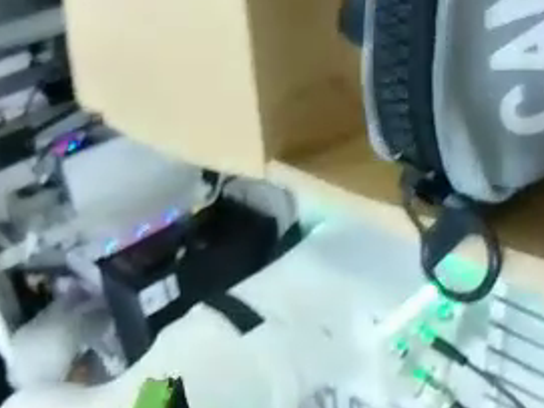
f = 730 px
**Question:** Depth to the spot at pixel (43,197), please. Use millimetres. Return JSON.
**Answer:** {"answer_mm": 2200}

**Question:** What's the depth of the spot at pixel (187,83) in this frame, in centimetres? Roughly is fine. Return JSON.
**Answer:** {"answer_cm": 40}

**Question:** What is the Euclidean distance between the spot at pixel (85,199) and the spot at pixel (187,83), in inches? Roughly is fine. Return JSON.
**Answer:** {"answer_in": 70}

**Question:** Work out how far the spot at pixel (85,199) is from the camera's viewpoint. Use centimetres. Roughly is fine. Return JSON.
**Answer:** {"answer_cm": 211}

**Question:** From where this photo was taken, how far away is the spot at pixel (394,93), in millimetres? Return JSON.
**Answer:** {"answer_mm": 268}

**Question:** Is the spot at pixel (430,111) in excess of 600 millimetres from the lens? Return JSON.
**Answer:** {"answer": false}

